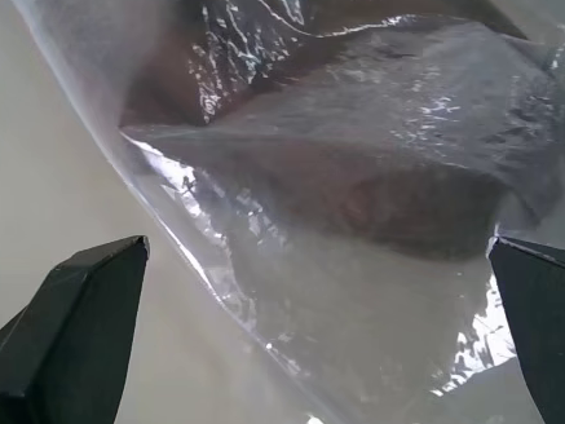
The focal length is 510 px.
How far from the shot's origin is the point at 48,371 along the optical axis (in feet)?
0.203

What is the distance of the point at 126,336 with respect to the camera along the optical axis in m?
0.088

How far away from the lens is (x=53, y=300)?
70 millimetres

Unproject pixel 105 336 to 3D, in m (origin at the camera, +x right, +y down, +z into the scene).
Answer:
(-0.027, 0.019, 0.078)

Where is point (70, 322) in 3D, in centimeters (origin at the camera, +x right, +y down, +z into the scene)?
(-2.8, 1.5, 6.7)

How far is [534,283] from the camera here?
88 millimetres

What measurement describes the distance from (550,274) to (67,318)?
2.93 inches

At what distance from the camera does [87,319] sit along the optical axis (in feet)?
0.235

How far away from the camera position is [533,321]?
8.8 centimetres

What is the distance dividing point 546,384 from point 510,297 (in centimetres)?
1.8

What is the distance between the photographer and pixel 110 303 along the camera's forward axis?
0.080m

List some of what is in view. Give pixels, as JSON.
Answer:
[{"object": "cap", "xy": [380, 138]}]

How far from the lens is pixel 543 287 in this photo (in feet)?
0.278
